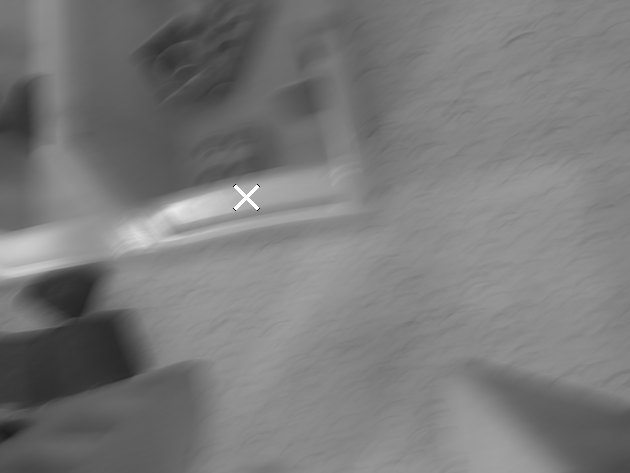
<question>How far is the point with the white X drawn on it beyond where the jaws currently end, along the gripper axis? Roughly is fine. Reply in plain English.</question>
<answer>Measured along the approach axis, the fingertips are short of the point with the white X drawn on it by 0.10 m.</answer>
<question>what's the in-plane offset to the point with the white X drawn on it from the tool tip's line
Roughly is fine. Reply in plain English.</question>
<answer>Aiming the tool tip at the point with the white X drawn on it without moving forward requires 0.03 m to the left and 0.01 m up.</answer>
